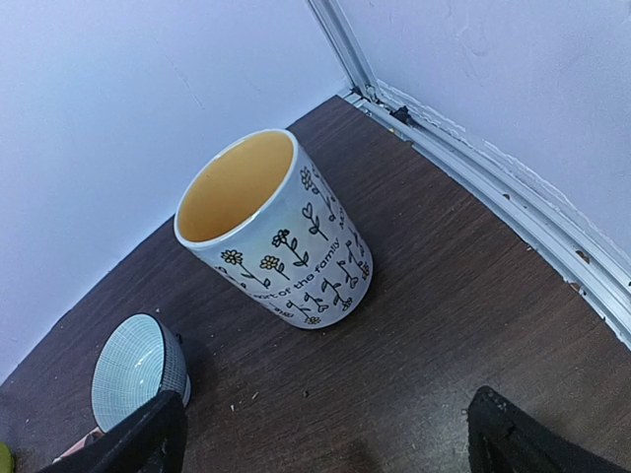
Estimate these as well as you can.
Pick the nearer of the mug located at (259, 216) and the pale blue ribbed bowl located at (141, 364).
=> mug
